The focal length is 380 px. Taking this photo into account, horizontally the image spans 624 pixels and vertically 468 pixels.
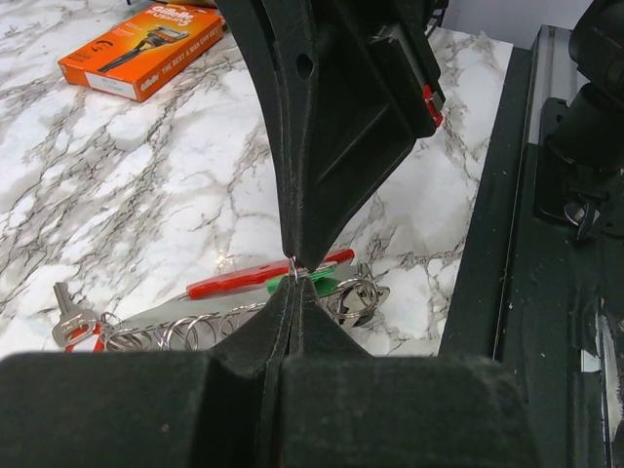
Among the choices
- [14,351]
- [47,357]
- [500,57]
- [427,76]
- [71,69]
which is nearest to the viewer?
[47,357]

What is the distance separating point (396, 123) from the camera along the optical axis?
0.174m

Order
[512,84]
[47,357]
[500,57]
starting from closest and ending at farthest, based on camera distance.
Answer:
[47,357] → [512,84] → [500,57]

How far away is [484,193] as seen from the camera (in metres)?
0.340

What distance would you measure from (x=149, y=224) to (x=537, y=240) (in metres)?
0.310

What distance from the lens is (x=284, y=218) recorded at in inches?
6.52

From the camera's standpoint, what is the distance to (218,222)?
0.303 meters

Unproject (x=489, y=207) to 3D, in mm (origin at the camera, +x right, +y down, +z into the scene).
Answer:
(152, -27, 331)

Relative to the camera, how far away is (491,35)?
23.04 inches

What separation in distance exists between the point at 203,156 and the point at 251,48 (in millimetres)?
206

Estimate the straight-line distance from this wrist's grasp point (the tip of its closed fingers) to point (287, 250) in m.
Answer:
0.023

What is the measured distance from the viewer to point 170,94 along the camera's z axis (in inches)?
16.39

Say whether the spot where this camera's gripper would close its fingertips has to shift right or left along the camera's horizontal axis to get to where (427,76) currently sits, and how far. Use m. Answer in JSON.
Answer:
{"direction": "right", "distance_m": 0.056}

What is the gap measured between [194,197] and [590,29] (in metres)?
0.337

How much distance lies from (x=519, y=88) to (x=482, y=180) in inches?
7.72

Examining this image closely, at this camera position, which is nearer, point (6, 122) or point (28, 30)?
point (6, 122)

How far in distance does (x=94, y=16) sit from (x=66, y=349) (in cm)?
50.9

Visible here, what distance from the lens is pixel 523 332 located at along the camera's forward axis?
25.5 cm

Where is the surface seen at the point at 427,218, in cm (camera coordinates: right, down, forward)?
(9.3, -1.6, 31.5)

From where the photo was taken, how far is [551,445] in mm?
212

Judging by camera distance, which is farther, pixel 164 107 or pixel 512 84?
pixel 512 84

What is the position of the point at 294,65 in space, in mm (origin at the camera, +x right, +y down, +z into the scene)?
(-8, -67, 147)

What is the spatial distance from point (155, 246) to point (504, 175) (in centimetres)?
31.4

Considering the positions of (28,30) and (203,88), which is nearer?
(203,88)

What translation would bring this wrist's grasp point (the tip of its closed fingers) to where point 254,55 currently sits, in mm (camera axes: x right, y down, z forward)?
(-19, -97, 12)

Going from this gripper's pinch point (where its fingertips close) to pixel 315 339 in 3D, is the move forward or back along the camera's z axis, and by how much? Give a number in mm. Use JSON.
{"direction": "back", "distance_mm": 63}

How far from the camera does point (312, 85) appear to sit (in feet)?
0.479
